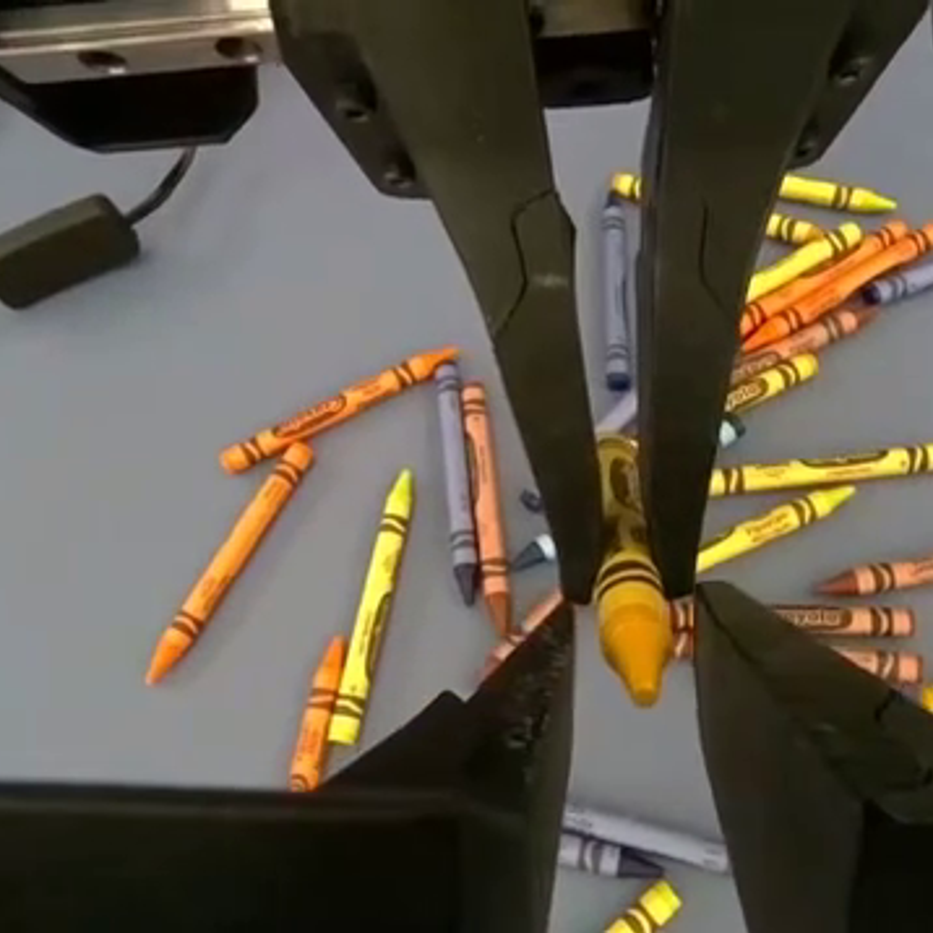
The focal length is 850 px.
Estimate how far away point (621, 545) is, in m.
0.114
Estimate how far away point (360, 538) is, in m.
0.288
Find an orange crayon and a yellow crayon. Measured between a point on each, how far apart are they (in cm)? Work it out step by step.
Orange crayon: at (332, 413), depth ≈ 30.3 cm
Yellow crayon: at (402, 499), depth ≈ 28.6 cm
Difference across the image ≈ 4.1 cm
Depth difference = 30.3 - 28.6 = 1.7 cm
Straight-line distance = √(difference across the image² + depth difference²) = √(4.1² + 1.7²) = 4.4 cm
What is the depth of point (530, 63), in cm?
9.7
